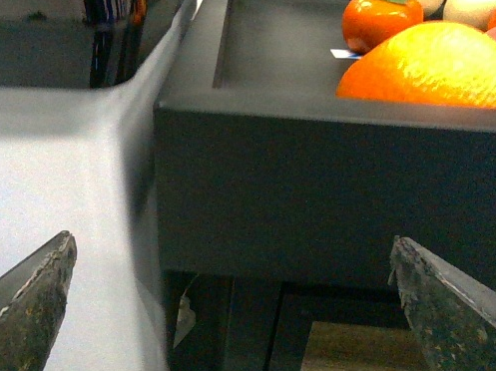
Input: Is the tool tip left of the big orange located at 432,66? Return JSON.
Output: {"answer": true}
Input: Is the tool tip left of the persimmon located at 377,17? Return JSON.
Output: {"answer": true}
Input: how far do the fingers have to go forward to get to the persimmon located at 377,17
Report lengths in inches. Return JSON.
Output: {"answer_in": 12.4}
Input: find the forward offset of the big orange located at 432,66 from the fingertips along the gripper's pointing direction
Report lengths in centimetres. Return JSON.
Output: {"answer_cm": 10.6}
